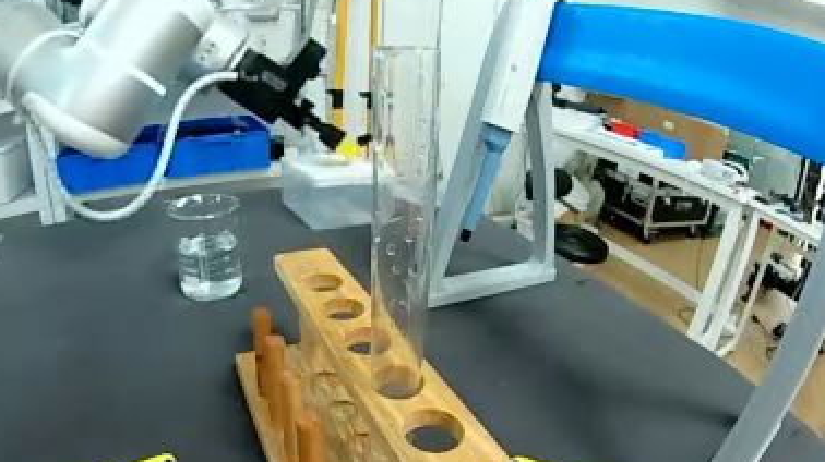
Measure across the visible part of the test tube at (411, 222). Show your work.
Actual size: about 1.8 cm
Endpoints: (374, 222), (433, 223)
Size in the image = sqrt((433 - 374)^2 + (223 - 222)^2) = 59 px
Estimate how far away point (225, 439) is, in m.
0.262
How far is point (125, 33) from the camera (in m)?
0.307
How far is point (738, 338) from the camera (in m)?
1.650
